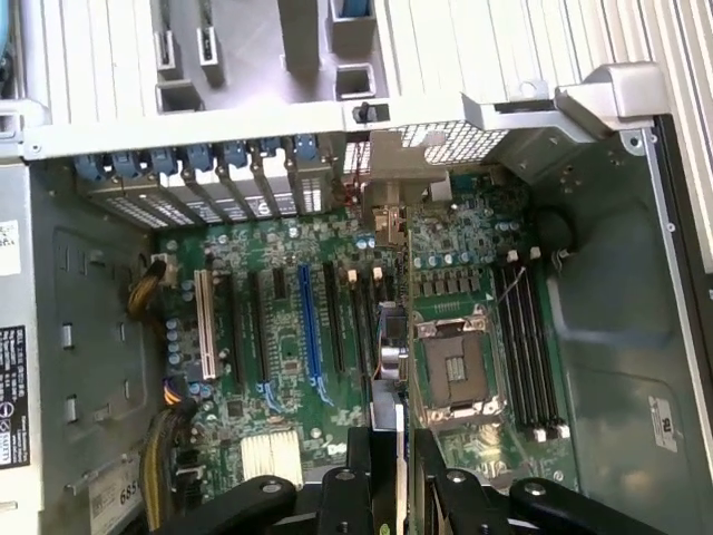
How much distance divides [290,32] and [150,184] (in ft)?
0.614

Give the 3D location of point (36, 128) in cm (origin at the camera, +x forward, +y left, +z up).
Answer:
(21.2, 15.6, 7.0)

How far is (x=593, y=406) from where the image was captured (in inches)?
13.23

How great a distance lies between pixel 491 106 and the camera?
9.83 inches

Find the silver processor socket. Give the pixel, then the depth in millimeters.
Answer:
(452, 368), 366 millimeters

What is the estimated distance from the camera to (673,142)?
0.238 m

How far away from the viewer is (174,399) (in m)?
0.312

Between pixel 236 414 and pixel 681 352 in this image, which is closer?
pixel 681 352

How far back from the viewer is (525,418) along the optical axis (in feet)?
1.196

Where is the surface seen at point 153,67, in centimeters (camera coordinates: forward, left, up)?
(40.4, 18.8, 19.1)

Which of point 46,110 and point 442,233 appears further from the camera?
point 442,233

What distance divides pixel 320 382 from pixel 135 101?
30.5 centimetres

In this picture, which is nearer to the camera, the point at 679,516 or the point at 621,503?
the point at 679,516

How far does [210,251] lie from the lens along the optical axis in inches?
14.02

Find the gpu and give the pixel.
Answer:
(398,385)

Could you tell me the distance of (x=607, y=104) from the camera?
242 mm

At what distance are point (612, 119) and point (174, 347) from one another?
0.336 m

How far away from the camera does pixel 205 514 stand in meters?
0.082

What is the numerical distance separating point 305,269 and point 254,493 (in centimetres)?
27.5
